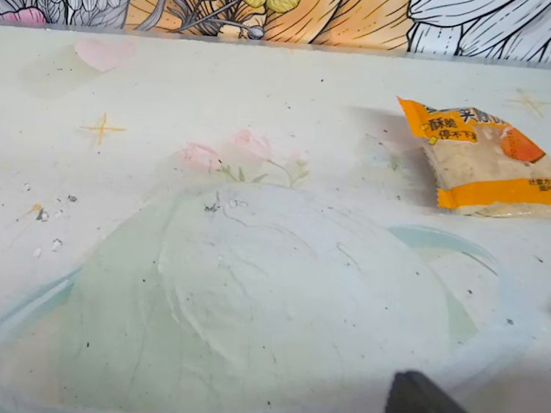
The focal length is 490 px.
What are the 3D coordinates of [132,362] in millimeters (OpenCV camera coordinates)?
(-65, 64, 219)

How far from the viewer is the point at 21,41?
359mm

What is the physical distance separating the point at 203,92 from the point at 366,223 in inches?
5.72

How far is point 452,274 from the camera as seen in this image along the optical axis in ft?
0.969

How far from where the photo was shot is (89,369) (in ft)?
0.692

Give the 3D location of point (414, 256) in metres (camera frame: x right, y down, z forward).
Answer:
(0.069, 0.023, 0.298)

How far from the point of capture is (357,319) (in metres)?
0.263

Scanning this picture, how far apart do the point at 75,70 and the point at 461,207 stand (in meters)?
0.273

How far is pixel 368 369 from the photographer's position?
24.7cm

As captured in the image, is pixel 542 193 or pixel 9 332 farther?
pixel 542 193

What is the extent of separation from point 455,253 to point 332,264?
2.80 inches

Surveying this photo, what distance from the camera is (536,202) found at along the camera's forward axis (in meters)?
0.332

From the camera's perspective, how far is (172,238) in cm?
26.6

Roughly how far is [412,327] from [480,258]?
0.067 meters

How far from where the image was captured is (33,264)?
235 millimetres

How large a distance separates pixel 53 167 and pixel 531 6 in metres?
0.431

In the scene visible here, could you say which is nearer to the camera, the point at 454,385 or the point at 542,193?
the point at 454,385

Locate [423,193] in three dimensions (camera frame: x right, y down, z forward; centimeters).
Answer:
(8.5, -1.0, 33.3)

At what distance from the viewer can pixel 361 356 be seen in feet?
0.821

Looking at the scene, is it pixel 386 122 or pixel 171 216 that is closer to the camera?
pixel 171 216

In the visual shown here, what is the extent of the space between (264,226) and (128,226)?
0.253 feet

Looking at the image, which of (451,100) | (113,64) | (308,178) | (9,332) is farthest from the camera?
(451,100)

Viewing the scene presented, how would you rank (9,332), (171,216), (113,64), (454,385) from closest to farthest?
(9,332), (454,385), (171,216), (113,64)
